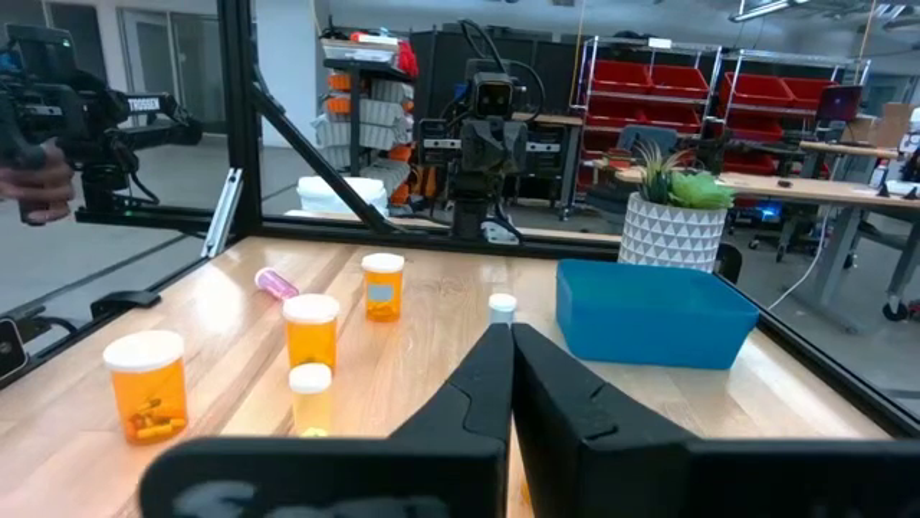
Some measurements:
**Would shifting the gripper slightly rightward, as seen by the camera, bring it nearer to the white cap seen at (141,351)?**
no

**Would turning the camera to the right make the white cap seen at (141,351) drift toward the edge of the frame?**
yes

